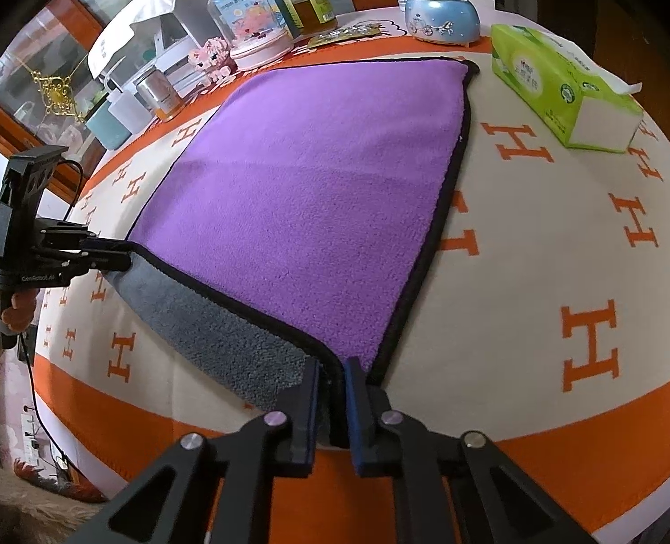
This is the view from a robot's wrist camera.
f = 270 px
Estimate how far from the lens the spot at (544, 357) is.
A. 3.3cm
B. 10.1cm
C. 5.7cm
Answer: B.
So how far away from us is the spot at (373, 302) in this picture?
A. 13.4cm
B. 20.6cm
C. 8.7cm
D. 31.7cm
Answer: A.
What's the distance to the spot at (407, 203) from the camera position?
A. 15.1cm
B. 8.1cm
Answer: A.
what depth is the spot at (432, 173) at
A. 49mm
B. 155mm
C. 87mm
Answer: B.
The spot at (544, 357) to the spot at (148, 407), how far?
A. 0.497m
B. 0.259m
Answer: B.
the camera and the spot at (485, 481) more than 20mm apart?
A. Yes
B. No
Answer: A.
